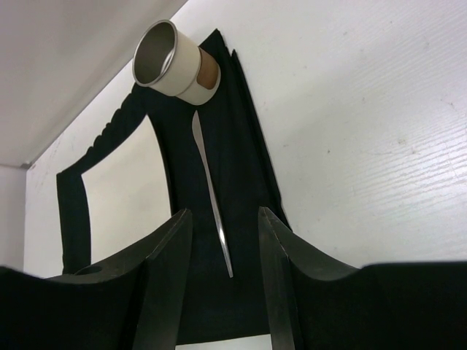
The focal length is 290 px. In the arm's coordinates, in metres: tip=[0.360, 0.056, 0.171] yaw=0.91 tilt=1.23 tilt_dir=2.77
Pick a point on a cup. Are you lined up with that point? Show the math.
Cup: pixel (176, 62)
Going straight down, the gripper lands at: (330, 229)
Error right in the picture ~ -0.112 m
Error up in the picture ~ 0.174 m
Picture right, in the arm's axes = (cos(yaw), sin(yaw)) = (cos(0.91), sin(0.91)) = (0.614, 0.790)
Picture up, in the arm's axes = (-sin(yaw), cos(yaw)) = (-0.790, 0.614)
Move = error right * picture right + error up * picture up = -0.112 * (0.614, 0.790) + 0.174 * (-0.790, 0.614) = (-0.206, 0.018) m
New position = tip + move = (0.360, 0.056) + (-0.206, 0.018) = (0.154, 0.074) m
Distance to move = sqrt((-0.206)**2 + 0.018**2) = 0.207 m
Lined up (within 0.02 m)? 0.207 >= 0.02, so no
